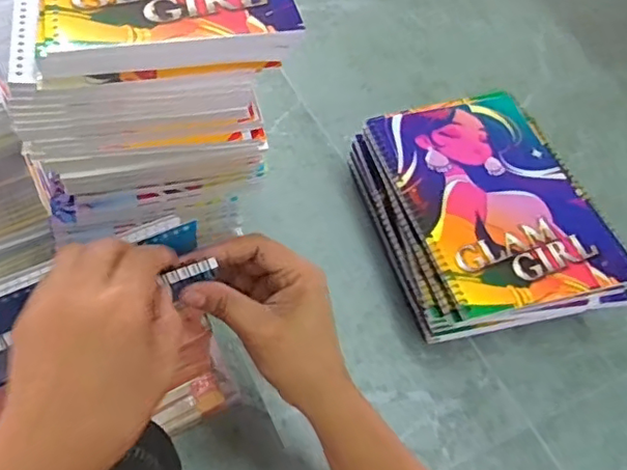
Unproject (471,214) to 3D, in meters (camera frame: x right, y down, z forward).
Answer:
(0.125, -0.020, 0.512)

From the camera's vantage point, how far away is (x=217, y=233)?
0.491 metres

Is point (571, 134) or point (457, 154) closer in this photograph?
point (457, 154)

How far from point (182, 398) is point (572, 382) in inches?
12.55

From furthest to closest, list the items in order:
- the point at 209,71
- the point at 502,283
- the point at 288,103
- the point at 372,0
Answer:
the point at 372,0 → the point at 288,103 → the point at 502,283 → the point at 209,71

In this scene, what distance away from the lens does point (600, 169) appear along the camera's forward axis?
0.665 metres

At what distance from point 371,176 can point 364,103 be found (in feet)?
0.479

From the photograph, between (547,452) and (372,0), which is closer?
(547,452)

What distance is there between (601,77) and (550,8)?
0.120 meters

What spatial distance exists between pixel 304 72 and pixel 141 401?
18.79 inches

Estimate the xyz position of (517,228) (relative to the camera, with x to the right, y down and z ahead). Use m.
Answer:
(0.160, -0.008, 0.511)

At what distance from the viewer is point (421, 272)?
498mm

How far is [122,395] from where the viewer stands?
26.6 centimetres

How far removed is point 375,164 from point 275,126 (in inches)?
5.29

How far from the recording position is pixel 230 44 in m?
0.331

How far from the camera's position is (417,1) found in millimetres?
771

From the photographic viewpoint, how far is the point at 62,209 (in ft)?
1.415

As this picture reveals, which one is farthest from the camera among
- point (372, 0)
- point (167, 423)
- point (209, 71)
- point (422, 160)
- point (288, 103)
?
point (372, 0)

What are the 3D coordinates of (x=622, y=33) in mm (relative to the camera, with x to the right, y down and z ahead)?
(397, -268, 821)

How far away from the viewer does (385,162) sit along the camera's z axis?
0.533 meters

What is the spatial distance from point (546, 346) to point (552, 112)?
284 mm

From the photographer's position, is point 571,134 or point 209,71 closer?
point 209,71

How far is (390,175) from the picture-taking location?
0.525 meters
